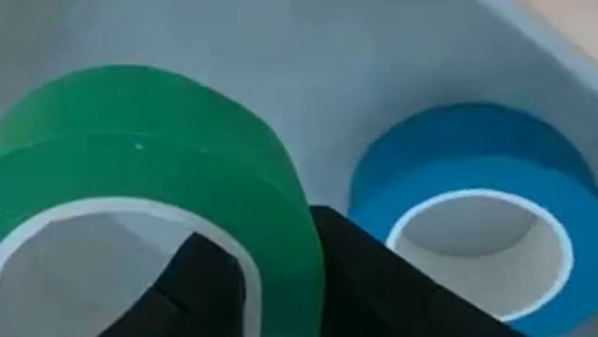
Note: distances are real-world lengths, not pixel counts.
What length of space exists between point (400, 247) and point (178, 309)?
0.421 feet

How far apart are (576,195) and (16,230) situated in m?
0.124

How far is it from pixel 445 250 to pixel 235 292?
0.424 ft

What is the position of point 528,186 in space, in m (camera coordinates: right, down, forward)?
(0.052, 0.004, 0.150)

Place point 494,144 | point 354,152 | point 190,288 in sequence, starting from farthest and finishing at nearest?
1. point 354,152
2. point 494,144
3. point 190,288

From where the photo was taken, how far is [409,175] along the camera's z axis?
15.3 centimetres

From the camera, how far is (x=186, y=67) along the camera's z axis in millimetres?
169

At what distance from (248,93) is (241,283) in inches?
3.94

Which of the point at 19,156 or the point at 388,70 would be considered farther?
the point at 388,70

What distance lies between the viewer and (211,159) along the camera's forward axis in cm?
7.9

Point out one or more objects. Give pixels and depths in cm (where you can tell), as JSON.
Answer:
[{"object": "green tape roll", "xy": [118, 239]}, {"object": "blue tape roll", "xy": [477, 211], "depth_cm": 18.2}]

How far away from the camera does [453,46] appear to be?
0.522ft

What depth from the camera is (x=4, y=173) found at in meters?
0.077

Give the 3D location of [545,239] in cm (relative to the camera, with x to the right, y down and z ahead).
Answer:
(6.4, 1.8, 17.2)

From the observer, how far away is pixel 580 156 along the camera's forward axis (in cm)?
16.6

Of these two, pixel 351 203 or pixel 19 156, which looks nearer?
pixel 19 156

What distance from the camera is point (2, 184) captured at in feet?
0.253

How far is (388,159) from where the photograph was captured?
162mm
